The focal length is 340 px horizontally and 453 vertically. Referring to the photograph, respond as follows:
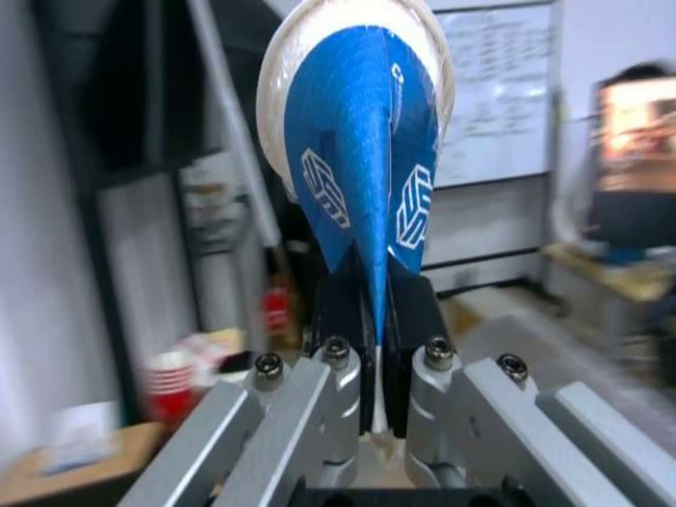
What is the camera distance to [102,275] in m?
0.768

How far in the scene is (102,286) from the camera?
77.0 cm

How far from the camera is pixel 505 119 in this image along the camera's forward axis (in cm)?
247.5

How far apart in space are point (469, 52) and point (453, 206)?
872 millimetres

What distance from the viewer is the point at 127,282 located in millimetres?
929

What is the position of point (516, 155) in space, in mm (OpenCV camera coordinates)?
(1332, -562, 2559)

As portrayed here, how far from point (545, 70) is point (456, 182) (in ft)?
2.817

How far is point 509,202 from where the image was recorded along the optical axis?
2852 millimetres

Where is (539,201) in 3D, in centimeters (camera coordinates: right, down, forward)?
(170.4, -33.8, 289.1)

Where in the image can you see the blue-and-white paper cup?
(359, 161)

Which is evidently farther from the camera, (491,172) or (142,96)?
(491,172)

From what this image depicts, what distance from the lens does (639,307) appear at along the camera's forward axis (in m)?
1.002

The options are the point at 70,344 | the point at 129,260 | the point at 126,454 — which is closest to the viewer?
the point at 126,454

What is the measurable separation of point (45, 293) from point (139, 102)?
1.237 feet

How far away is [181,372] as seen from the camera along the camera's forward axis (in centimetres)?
100.2

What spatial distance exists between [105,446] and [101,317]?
0.281 meters

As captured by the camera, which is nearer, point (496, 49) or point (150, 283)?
point (150, 283)

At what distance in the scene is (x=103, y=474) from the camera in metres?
0.531
